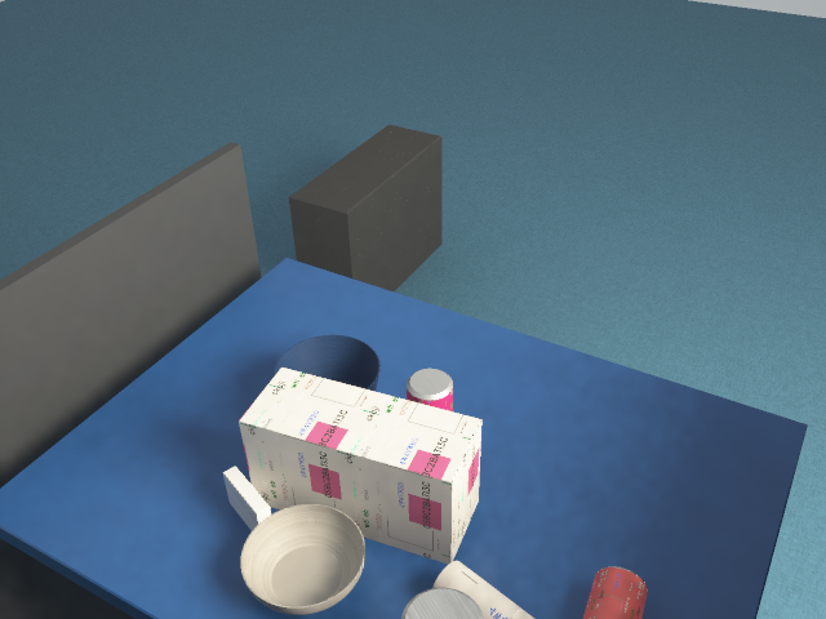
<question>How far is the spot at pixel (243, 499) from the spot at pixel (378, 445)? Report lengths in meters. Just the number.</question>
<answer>0.175</answer>
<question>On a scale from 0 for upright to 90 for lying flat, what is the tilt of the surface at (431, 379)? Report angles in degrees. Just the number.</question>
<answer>90</answer>
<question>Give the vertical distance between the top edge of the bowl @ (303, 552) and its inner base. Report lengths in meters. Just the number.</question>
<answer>0.039</answer>
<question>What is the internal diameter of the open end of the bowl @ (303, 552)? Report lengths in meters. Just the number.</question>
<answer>0.127</answer>
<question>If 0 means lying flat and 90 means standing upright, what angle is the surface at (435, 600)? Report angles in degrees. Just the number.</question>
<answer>0</answer>
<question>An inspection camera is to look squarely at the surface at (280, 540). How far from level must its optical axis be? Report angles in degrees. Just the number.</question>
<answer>46</answer>
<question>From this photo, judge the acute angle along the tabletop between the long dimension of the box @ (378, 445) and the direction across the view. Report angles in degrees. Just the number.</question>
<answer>22</answer>
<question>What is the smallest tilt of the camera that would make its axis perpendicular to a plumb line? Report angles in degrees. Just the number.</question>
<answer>37</answer>
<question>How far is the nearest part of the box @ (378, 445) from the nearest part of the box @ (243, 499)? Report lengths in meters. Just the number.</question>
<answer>0.007</answer>
